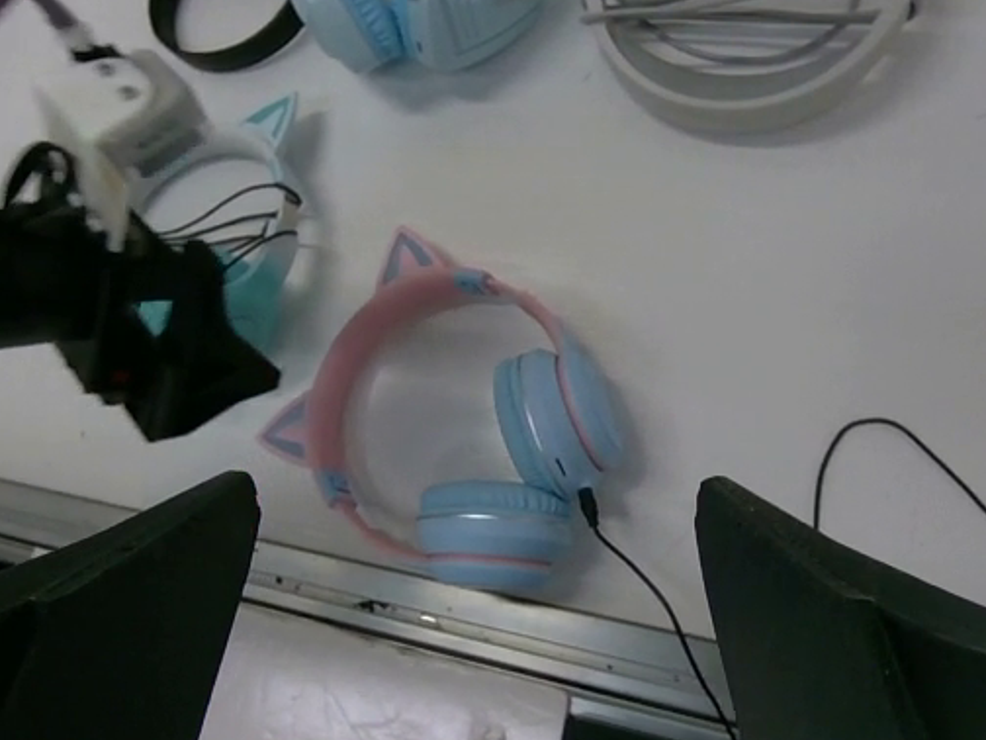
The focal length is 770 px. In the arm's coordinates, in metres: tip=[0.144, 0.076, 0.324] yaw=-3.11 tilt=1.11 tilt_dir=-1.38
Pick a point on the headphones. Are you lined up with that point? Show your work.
Headphones: pixel (492, 535)
Going straight down, the gripper lands at: (664, 536)
Error right in the image ~ -0.080 m
Error up in the image ~ 0.000 m
Image right, in the arm's axes = (cos(yaw), sin(yaw)) = (cos(-3.11), sin(-3.11)) = (-1.000, -0.032)
Image up, in the arm's axes = (-sin(yaw), cos(yaw)) = (0.032, -1.000)
Move = error right * image right + error up * image up = -0.080 * (-1.000, -0.032) + 0.000 * (0.032, -1.000) = (0.080, 0.003) m
Target = tip + move = (0.144, 0.076) + (0.080, 0.003) = (0.224, 0.079) m
Distance to move = sqrt(0.080**2 + 0.003**2) = 0.080 m
Lined up (within 0.02 m)? 0.080 >= 0.02, so no
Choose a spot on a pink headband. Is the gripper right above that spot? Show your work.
Pink headband: pixel (421, 284)
Going straight down, the gripper lands at: (664, 536)
Error right in the image ~ -0.143 m
Error up in the image ~ 0.159 m
Image right, in the arm's axes = (cos(yaw), sin(yaw)) = (cos(-3.11), sin(-3.11)) = (-1.000, -0.032)
Image up, in the arm's axes = (-sin(yaw), cos(yaw)) = (0.032, -1.000)
Move = error right * image right + error up * image up = -0.143 * (-1.000, -0.032) + 0.159 * (0.032, -1.000) = (0.148, -0.154) m
Target = tip + move = (0.144, 0.076) + (0.148, -0.154) = (0.292, -0.078) m
Distance to move = sqrt(0.148**2 + (-0.154)**2) = 0.214 m
Lined up (within 0.02 m)? 0.214 >= 0.02, so no
